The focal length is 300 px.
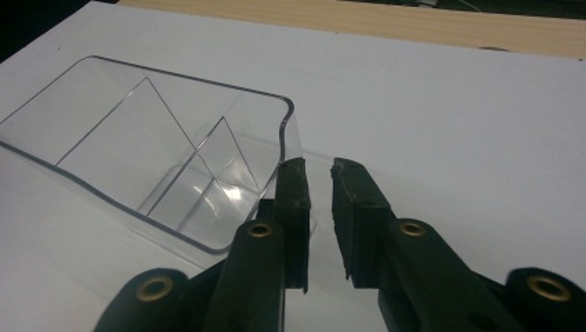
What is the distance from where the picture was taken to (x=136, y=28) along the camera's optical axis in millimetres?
385

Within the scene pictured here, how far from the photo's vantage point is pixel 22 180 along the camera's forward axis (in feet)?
0.847

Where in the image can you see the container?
(140, 145)

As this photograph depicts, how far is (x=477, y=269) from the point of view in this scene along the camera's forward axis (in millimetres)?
162

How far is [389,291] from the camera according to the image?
0.070 metres

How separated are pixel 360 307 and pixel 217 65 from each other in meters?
0.258

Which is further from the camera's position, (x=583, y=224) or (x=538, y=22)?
(x=538, y=22)

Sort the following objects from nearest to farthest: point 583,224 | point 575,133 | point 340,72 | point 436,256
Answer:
point 436,256 → point 583,224 → point 575,133 → point 340,72

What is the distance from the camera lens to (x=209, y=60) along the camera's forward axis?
0.316 meters

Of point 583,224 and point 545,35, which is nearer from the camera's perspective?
point 583,224

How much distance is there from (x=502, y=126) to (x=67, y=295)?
0.314 m

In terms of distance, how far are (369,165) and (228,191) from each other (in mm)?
102

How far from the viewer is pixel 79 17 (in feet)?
1.419

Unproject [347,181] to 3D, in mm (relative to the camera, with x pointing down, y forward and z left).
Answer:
(5, 90, -16)

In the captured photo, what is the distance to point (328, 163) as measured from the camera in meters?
0.217

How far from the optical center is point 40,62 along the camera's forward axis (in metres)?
0.373

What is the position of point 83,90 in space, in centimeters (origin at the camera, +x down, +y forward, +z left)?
(-4.1, 16.2, 11.4)

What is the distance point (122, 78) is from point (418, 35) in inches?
11.08
